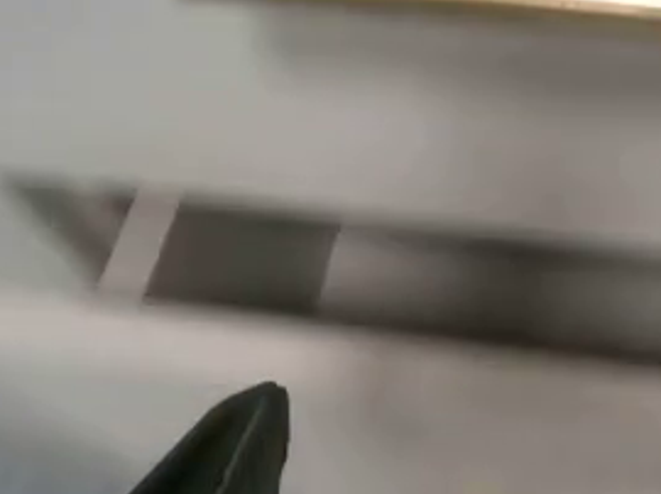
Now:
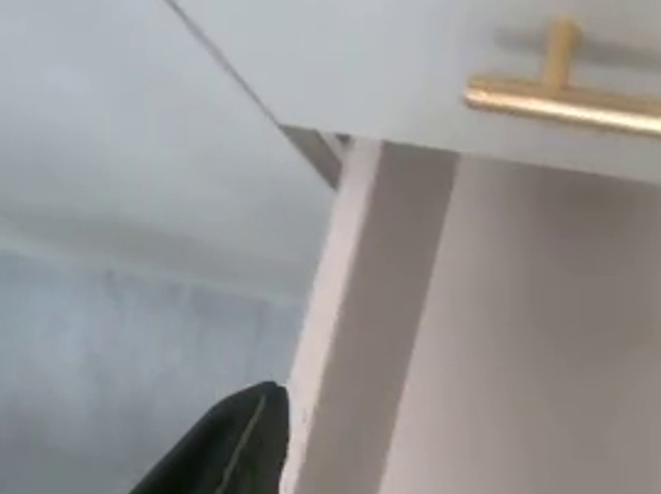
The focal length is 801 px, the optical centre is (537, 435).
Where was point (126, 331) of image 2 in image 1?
out of view
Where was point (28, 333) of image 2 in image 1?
out of view
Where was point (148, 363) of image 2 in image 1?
out of view
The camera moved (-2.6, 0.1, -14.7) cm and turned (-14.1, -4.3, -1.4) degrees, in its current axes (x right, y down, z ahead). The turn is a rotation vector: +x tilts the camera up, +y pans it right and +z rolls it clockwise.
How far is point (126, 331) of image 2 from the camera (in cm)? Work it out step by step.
Same point in image 1: out of view, so can't triangulate
Depth ≈ 98.8 cm
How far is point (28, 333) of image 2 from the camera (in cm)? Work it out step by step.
Same point in image 1: out of view, so can't triangulate
Depth ≈ 100.6 cm
